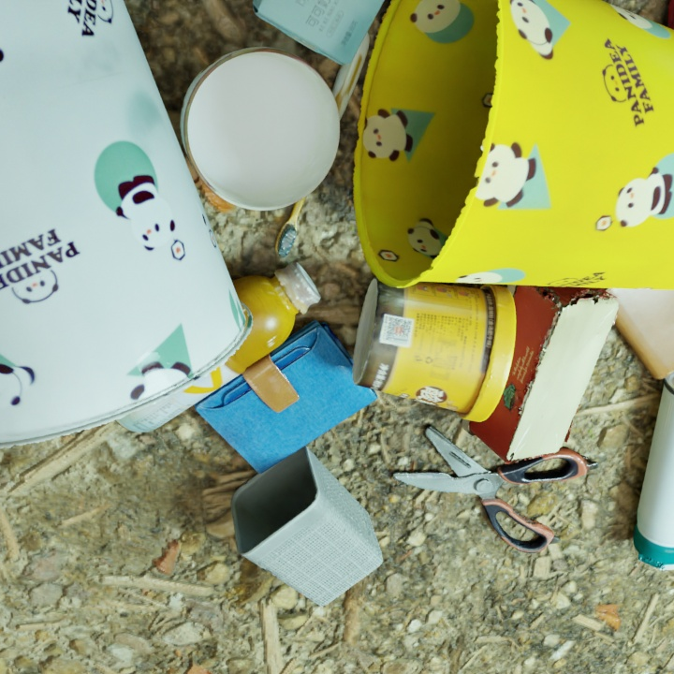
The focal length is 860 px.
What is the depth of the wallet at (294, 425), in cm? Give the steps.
Endpoints: (224, 440), (349, 354)
True span ≈ 13.3 cm
Span in the image = √((349 − 224)² + (440 − 354)²) = 152 px
Depth = focal length × true span ÷ span in the image = 860 × 13.3 ÷ 152 = 75.2 cm
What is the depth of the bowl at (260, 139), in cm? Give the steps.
Endpoints: (260, 48), (260, 210)
True span ≈ 11.8 cm
Span in the image = 210 − 48 = 162 px
Depth = focal length × true span ÷ span in the image = 860 × 11.8 ÷ 162 = 62.6 cm
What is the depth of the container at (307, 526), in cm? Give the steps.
Endpoints: (251, 478), (351, 587)
True span ≈ 13.7 cm
Span in the image = √((351 − 251)² + (587 − 478)²) = 148 px
Depth = focal length × true span ÷ span in the image = 860 × 13.7 ÷ 148 = 79.6 cm
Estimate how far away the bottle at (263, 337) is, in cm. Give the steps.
Endpoints: (297, 262), (150, 431)
True span ≈ 18.3 cm
Span in the image = √((297 − 150)² + (431 − 262)²) = 224 px
Depth = focal length × true span ÷ span in the image = 860 × 18.3 ÷ 224 = 70.3 cm
